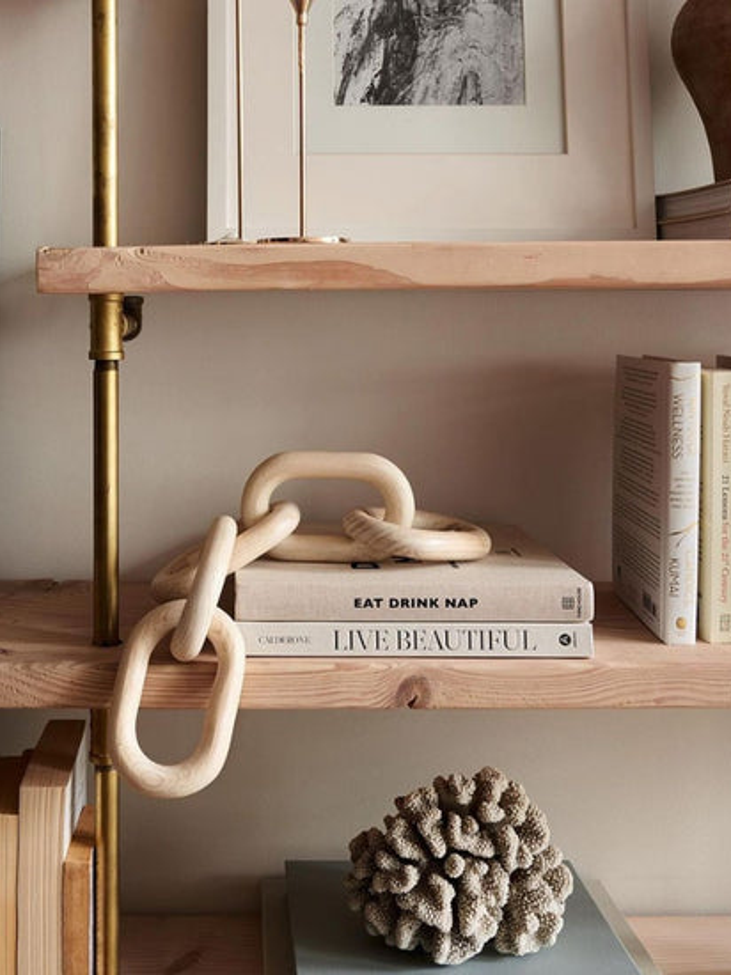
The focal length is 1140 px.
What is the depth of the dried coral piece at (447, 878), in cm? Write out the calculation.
Edge pixels: (348, 874), (574, 875)
Actual size ≈ 17.7 cm
Size in pixels = sqrt((574 - 348)^2 + (875 - 874)^2) = 226 px
Distance from the camera = focal length * actual size / size in pixels = 1140 * 17.7 / 226 = 89.3 cm
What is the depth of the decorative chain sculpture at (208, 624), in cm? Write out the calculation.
Edge pixels: (107, 735), (409, 481)
Actual size ≈ 28.8 cm
Size in pixels = sqrt((409 - 107)^2 + (735 - 481)^2) = 395 px
Distance from the camera = focal length * actual size / size in pixels = 1140 * 28.8 / 395 = 83.1 cm
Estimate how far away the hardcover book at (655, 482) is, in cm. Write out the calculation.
Edge pixels: (661, 359), (657, 639)
Actual size ≈ 20.4 cm
Size in pixels = sqrt((661 - 657)^2 + (639 - 359)^2) = 280 px
Distance from the camera = focal length * actual size / size in pixels = 1140 * 20.4 / 280 = 83.1 cm
